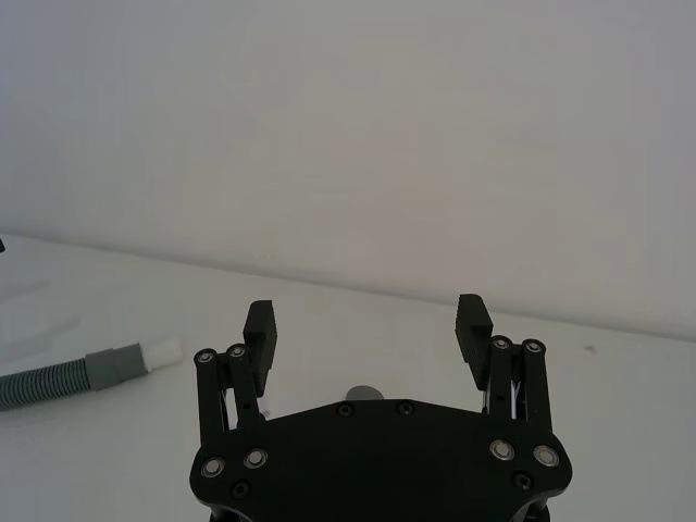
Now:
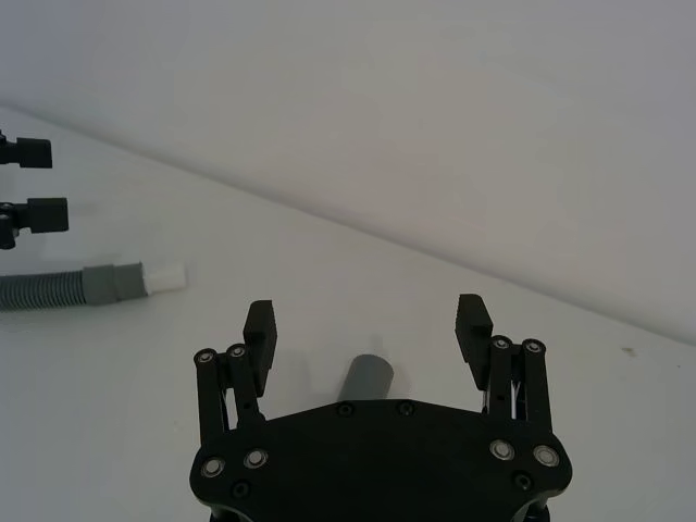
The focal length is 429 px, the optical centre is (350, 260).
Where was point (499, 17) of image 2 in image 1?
[417, 96]
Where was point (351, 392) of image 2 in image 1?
hidden
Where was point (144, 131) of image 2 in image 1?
[123, 230]
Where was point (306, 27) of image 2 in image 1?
[262, 123]
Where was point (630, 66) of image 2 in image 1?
[525, 119]
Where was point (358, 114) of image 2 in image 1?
[316, 187]
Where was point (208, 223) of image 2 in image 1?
[194, 301]
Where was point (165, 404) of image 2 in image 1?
[179, 466]
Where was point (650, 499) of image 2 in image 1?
[628, 473]
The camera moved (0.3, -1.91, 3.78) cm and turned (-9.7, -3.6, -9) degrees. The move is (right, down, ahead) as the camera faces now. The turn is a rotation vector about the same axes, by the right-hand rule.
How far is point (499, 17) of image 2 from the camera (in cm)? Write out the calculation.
In image 1: (417, 96)
Lens distortion: small
Without the rotation = (417, 96) rotated by (9.7, 3.6, 9) degrees = (485, 20)
Shift in x = 485 - 499 = -14 px
Pixels from centre = 485 - 350 = 135 px
Depth = (focal length * move right - pixels from centre * move ahead) / shift = (429 * 0.3 - 135 * 3.78) / (-14) = (128.7 - 510.3) / (-14) = -381.6 / (-14) = 27.3 cm
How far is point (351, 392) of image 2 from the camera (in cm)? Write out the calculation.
In image 1: hidden, so can't triangulate
Depth ~ 23.0 cm
